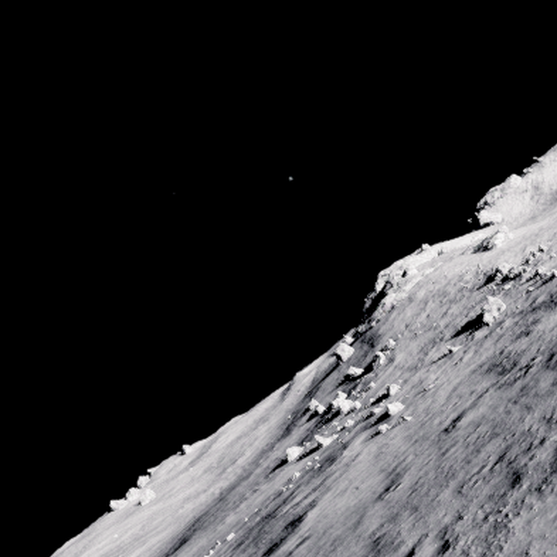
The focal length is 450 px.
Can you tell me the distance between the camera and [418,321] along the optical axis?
59065 millimetres

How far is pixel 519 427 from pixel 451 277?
61.2 meters

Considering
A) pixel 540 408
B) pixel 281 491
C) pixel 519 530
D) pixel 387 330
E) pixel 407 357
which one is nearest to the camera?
pixel 519 530

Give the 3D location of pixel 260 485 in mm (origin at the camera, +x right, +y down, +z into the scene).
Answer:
(-1586, 18327, 39346)

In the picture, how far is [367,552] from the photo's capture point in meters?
11.3

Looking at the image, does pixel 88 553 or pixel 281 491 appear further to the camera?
pixel 88 553

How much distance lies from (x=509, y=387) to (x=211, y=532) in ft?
88.4

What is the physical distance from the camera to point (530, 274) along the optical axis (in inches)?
1582

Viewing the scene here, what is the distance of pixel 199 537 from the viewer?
36.2 metres

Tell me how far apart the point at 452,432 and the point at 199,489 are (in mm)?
73198

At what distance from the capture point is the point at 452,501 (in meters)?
10.7

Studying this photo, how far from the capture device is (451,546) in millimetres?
8880

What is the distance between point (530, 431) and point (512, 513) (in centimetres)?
363

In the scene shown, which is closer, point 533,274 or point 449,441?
point 449,441

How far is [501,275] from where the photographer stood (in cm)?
4797

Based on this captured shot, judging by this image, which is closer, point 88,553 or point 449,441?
point 449,441

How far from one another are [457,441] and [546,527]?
749 cm

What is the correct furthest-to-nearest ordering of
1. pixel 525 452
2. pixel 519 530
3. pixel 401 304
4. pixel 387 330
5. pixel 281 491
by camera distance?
pixel 401 304 > pixel 387 330 > pixel 281 491 > pixel 525 452 > pixel 519 530

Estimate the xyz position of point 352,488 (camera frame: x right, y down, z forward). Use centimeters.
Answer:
(301, 858, 1813)

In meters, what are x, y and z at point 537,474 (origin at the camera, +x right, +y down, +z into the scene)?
(5.42, 4.11, 9.27)

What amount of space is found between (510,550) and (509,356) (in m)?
15.2

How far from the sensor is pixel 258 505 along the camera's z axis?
2994cm

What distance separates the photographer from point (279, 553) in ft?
53.8
